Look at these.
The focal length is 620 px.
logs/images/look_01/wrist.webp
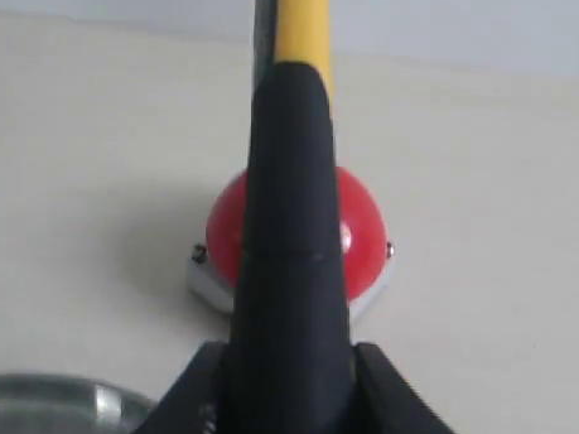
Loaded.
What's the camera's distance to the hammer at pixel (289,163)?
11.6cm.
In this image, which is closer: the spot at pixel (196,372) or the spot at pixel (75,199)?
The spot at pixel (196,372).
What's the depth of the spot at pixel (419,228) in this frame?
38.1cm.
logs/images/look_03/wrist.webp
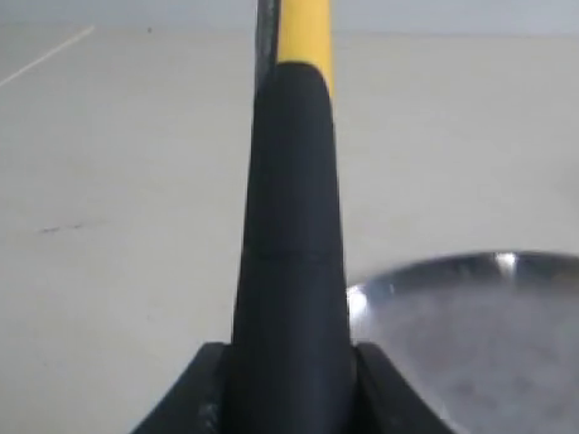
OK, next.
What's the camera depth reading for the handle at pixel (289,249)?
10.4cm.
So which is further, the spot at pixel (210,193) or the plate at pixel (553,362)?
The spot at pixel (210,193).
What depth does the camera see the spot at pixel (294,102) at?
12.4cm.
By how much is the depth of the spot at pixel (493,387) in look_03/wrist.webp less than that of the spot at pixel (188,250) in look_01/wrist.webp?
7.3cm.
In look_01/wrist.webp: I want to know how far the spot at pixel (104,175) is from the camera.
38.7cm.
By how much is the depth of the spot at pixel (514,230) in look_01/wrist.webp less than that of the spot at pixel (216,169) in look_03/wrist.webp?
10.9cm.
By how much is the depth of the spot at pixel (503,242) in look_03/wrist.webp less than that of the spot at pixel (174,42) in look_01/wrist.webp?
11.5cm.
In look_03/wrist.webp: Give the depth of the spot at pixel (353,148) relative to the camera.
47.3cm.
